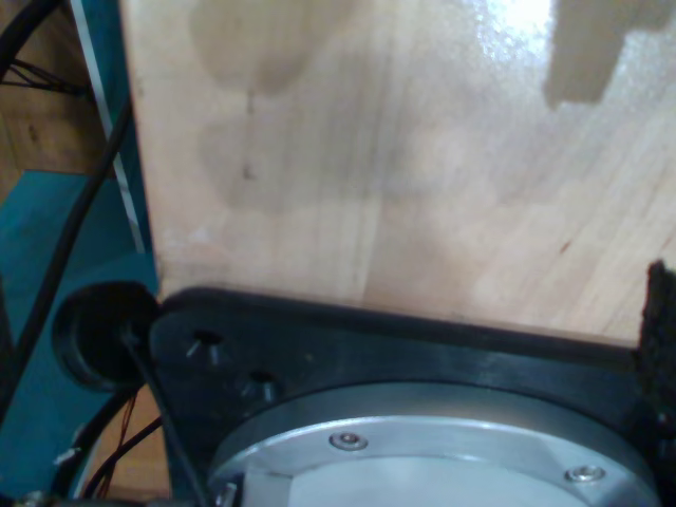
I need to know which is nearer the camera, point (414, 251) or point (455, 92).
Point (455, 92).
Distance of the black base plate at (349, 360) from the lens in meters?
0.140 m.
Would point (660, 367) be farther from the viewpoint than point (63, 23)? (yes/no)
No.
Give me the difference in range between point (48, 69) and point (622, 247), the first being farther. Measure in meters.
1.020 m.
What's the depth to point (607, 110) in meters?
0.101 m.
